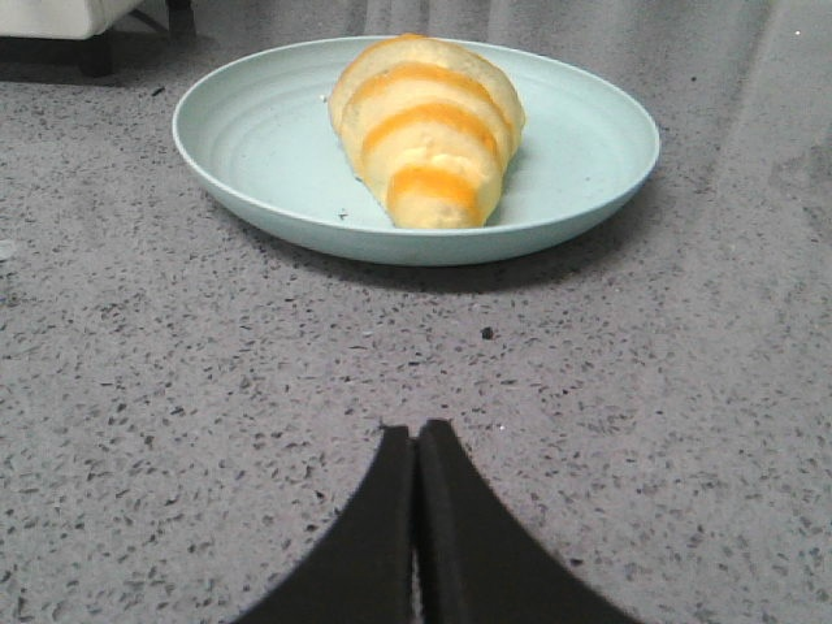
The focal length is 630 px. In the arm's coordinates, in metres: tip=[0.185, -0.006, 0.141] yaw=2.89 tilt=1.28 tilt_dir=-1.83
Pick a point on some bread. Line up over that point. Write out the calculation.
Bread: at (425, 116)
Going straight down, the gripper lands at: (423, 581)
Offset right in the picture ≈ 0.004 m
Offset up in the picture ≈ 0.159 m
Picture right, in the arm's axes = (cos(yaw), sin(yaw)) = (cos(2.89), sin(2.89)) = (-0.969, 0.249)
Picture up, in the arm's axes = (-sin(yaw), cos(yaw)) = (-0.249, -0.969)
Move = offset right × picture right + offset up × picture up = 0.004 × (-0.969, 0.249) + 0.159 × (-0.249, -0.969) = (-0.043, -0.153) m
New position = tip + move = (0.185, -0.006) + (-0.043, -0.153) = (0.142, -0.159) m
Distance to move = √((-0.043)² + (-0.153)²) = 0.159 m
Lined up to begin with (within 0.02 m)? 0.159 ≥ 0.02, so no
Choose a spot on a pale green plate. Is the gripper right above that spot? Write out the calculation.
Pale green plate: at (255, 137)
Going straight down, the gripper lands at: (423, 581)
Offset right in the picture ≈ -0.074 m
Offset up in the picture ≈ 0.209 m
Picture right, in the arm's axes = (cos(yaw), sin(yaw)) = (cos(2.89), sin(2.89)) = (-0.969, 0.249)
Picture up, in the arm's axes = (-sin(yaw), cos(yaw)) = (-0.249, -0.969)
Move = offset right × picture right + offset up × picture up = -0.074 × (-0.969, 0.249) + 0.209 × (-0.249, -0.969) = (0.020, -0.221) m
New position = tip + move = (0.185, -0.006) + (0.020, -0.221) = (0.205, -0.227) m
Distance to move = √(0.020² + (-0.221)²) = 0.222 m
Lined up (within 0.02 m)? 0.222 ≥ 0.02, so no
